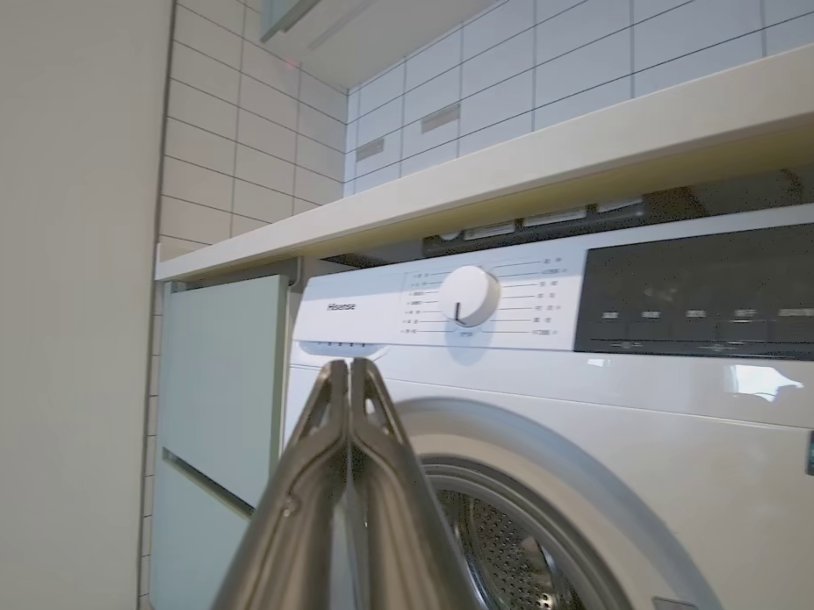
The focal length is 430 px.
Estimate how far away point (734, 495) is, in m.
0.239
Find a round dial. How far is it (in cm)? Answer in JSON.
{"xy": [467, 296], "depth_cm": 40.1}
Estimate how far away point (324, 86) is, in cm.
124.7
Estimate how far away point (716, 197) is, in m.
0.322
